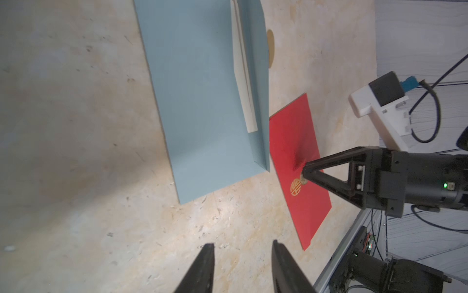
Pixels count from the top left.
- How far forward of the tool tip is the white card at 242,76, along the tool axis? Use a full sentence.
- For the fingertips to be even with the white card at 242,76, the arm must advance 13.4 centimeters.
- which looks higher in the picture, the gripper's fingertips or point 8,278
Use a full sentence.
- In the picture, the gripper's fingertips appear higher than point 8,278.
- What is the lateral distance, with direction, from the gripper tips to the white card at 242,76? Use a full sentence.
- Centering the tool tip on the white card at 242,76 calls for a sideways translation of 0.4 centimeters right.
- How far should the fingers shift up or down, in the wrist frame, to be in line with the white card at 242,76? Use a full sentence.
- To bring the jaws onto the white card at 242,76 vertically in the wrist view, the gripper should travel 7.9 centimeters up.
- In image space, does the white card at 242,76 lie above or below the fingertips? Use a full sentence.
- The white card at 242,76 appears above the fingertips in the shot.
